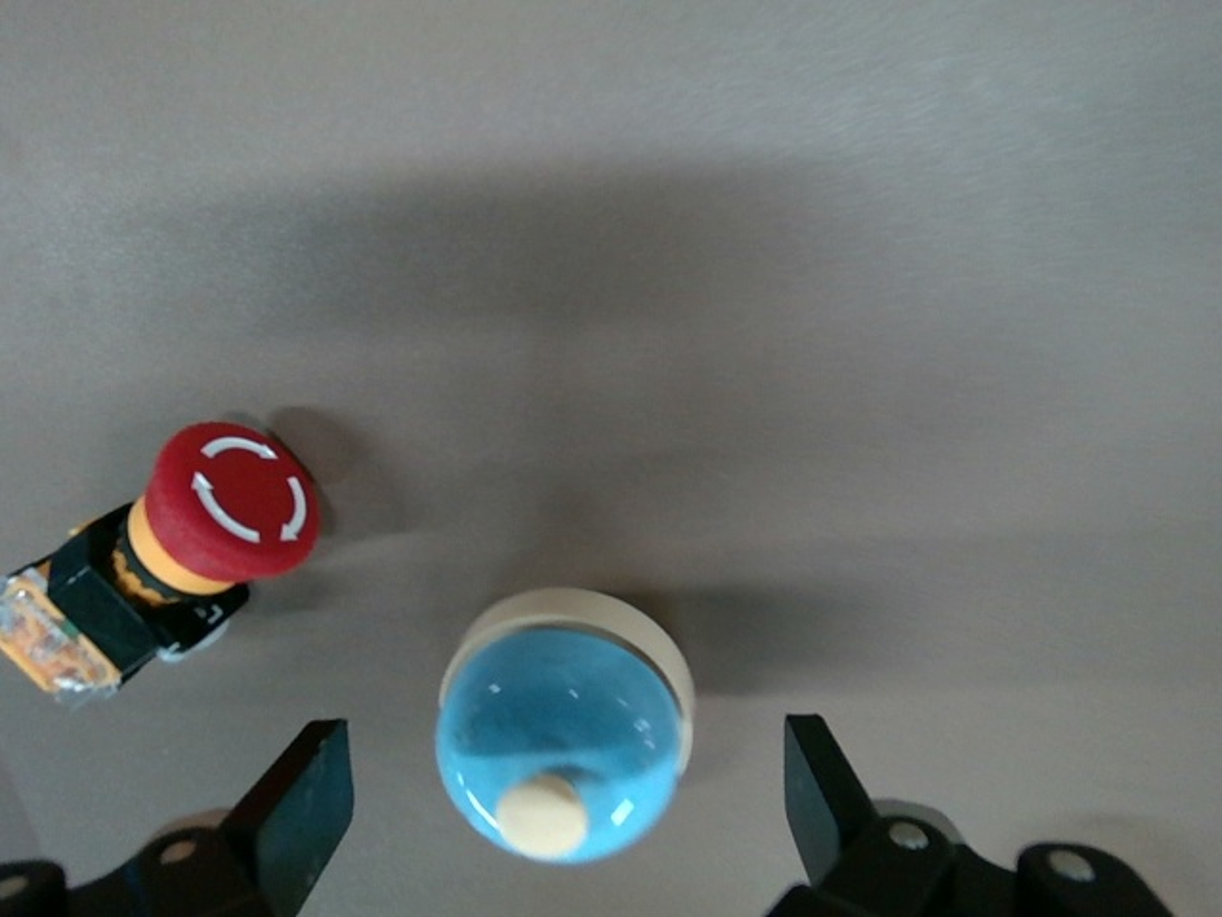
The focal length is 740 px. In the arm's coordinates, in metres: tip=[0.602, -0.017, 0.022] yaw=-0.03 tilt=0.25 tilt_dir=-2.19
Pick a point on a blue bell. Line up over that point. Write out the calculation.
Blue bell: at (564, 736)
Going straight down, the gripper lands at: (566, 730)
Error right in the image ≈ 0.001 m
Error up in the image ≈ 0.002 m
Image right, in the arm's axes = (cos(yaw), sin(yaw)) = (cos(-0.03), sin(-0.03)) = (1.000, -0.030)
Image up, in the arm's axes = (-sin(yaw), cos(yaw)) = (0.030, 1.000)
Move = error right × image right + error up × image up = 0.001 × (1.000, -0.030) + 0.002 × (0.030, 1.000) = (0.001, 0.002) m
Goal = tip + move = (0.602, -0.017) + (0.001, 0.002) = (0.603, -0.015) m
Distance to move = √(0.001² + 0.002²) = 0.002 m
Lined up already (within 0.02 m)? 0.002 < 0.02, so yes
